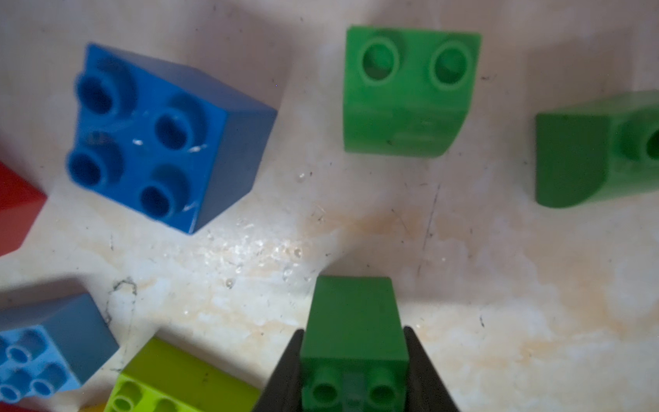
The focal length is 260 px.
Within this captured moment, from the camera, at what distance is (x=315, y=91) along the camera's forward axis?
91 mm

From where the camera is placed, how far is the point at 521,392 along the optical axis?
0.123 meters

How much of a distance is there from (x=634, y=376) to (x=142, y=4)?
0.247 metres

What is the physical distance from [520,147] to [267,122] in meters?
0.090

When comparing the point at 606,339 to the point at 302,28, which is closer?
the point at 302,28

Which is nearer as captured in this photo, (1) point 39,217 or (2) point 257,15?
(2) point 257,15

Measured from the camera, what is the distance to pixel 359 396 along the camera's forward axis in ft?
0.240

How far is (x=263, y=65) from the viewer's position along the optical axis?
90mm

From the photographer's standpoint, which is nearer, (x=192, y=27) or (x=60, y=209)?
(x=192, y=27)

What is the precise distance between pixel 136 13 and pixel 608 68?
0.520 feet

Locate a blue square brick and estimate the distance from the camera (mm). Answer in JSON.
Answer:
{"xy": [163, 136], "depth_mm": 59}

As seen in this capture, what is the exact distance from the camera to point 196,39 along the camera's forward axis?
0.090m

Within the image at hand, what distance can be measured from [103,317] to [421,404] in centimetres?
14.6

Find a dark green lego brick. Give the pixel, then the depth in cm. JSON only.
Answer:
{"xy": [353, 317], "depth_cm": 8.8}

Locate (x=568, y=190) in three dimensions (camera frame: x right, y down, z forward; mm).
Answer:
(75, -5, 77)

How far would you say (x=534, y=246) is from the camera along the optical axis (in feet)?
0.329

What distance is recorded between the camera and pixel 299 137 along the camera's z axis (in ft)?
0.317

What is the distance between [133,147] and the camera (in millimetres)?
63

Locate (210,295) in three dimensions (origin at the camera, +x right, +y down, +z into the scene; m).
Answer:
(-0.053, 0.037, 0.122)
